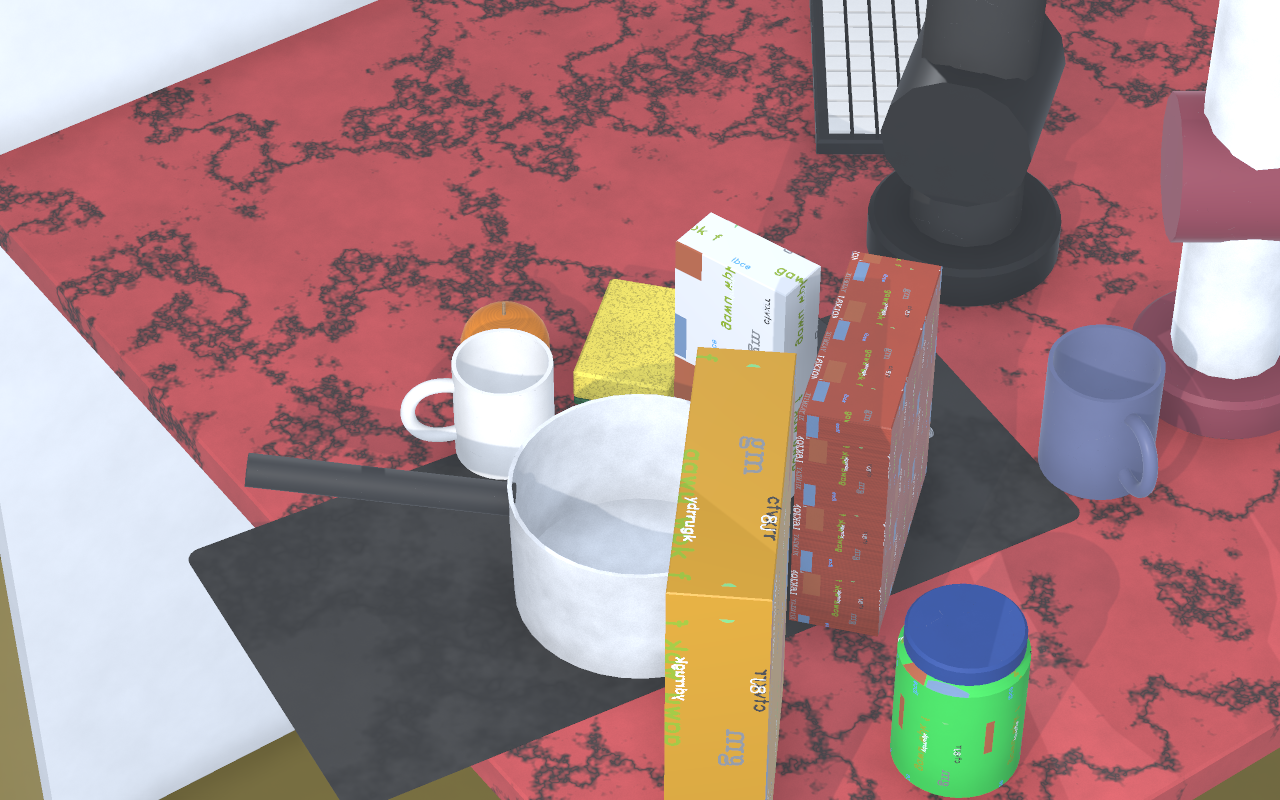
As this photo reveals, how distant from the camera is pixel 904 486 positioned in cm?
224.8

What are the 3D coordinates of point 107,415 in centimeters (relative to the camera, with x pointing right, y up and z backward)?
(-43.9, -1.3, -284.8)

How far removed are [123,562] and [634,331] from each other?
71.7cm

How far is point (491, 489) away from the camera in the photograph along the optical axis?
2.21m

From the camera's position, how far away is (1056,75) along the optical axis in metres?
2.45

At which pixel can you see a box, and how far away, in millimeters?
(863, 442), 2138 millimeters

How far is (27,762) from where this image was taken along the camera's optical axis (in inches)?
126.15

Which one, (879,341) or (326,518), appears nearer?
(879,341)

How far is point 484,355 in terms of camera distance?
7.761 feet

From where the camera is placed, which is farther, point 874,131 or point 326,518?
point 874,131

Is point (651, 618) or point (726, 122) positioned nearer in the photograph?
point (651, 618)

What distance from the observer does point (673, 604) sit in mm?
1882

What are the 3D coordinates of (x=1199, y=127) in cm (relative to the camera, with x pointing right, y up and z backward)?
(36.6, 17.8, -226.1)

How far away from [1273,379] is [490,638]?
0.57m

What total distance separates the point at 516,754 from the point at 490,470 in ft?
0.82

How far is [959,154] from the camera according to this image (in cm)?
240.9

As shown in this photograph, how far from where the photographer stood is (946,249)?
2484mm

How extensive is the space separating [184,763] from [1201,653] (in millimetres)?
1221

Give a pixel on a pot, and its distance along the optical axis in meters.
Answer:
[575, 506], 2.327 meters
